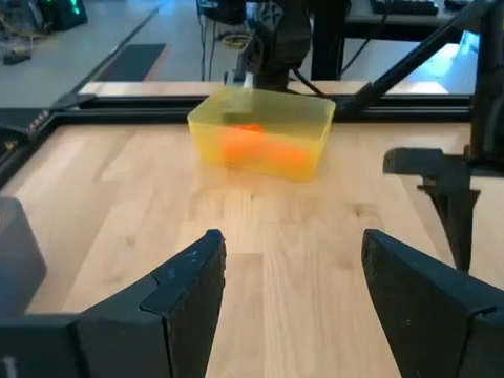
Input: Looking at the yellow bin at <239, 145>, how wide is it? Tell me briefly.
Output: Something like 18.7cm.
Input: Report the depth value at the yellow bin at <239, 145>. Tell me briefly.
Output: Maybe 44.9cm.
